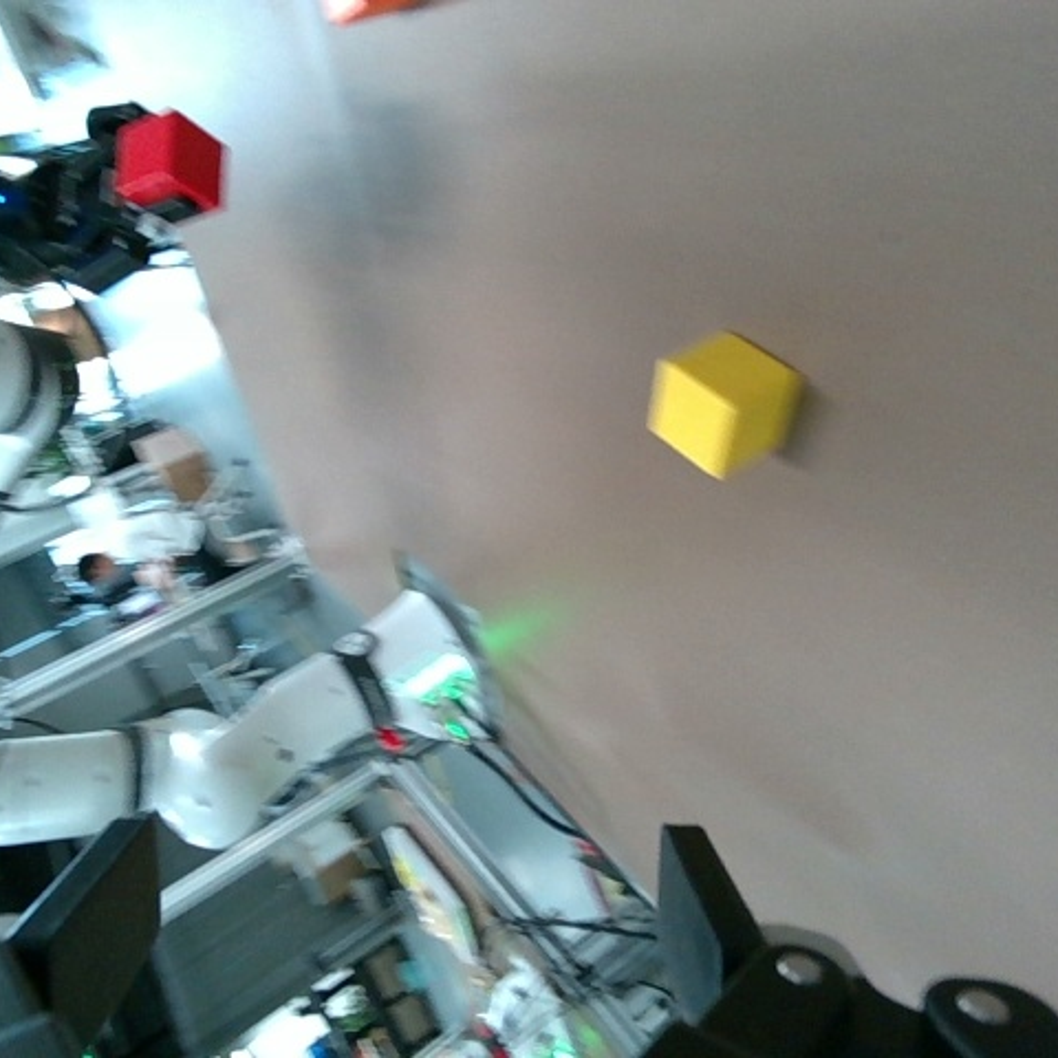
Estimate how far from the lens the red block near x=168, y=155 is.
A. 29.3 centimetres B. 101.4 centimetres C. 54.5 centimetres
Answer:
C.
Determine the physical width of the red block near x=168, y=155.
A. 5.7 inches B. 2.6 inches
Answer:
B.
